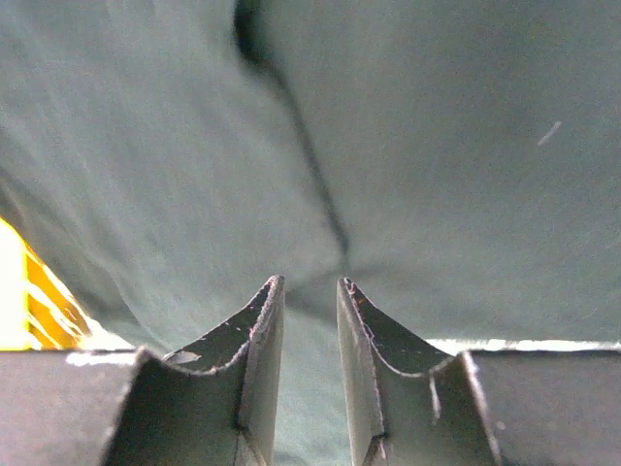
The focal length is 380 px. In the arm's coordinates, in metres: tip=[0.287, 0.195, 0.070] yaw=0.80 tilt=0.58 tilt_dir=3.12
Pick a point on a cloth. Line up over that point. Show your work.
Cloth: at (437, 146)
Spot straight below the gripper: (356, 228)
Gap right in the image ≈ 0.035 m
Gap up in the image ≈ 0.046 m
Image right, in the arm's axes = (cos(yaw), sin(yaw)) = (cos(0.80), sin(0.80)) = (0.697, 0.717)
Image up, in the arm's axes = (-sin(yaw), cos(yaw)) = (-0.717, 0.697)
Move = gap right × image right + gap up × image up = 0.035 × (0.697, 0.717) + 0.046 × (-0.717, 0.697) = (-0.009, 0.057) m
Target = tip + move = (0.287, 0.195) + (-0.009, 0.057) = (0.278, 0.252) m
Distance to move = √((-0.009)² + 0.057²) = 0.058 m
Lined up to begin with (within 0.02 m)? 0.058 ≥ 0.02, so no
